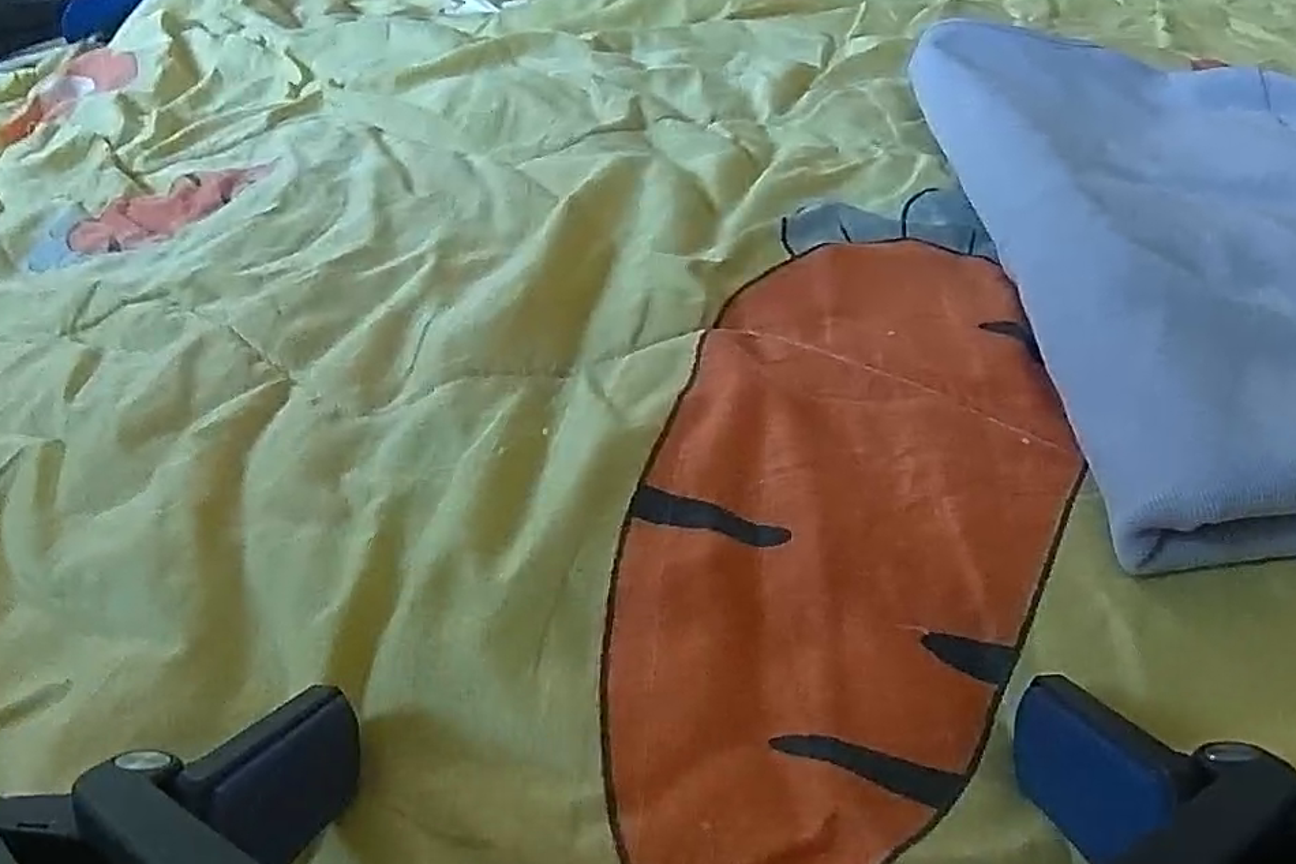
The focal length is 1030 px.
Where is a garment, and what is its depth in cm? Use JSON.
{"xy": [1287, 306], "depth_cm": 20.4}
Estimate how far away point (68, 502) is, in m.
0.19
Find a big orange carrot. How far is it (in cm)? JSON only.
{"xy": [836, 568], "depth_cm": 17.5}
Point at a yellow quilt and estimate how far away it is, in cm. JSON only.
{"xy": [223, 361], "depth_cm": 23.2}
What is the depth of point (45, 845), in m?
0.08
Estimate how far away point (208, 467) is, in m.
0.20
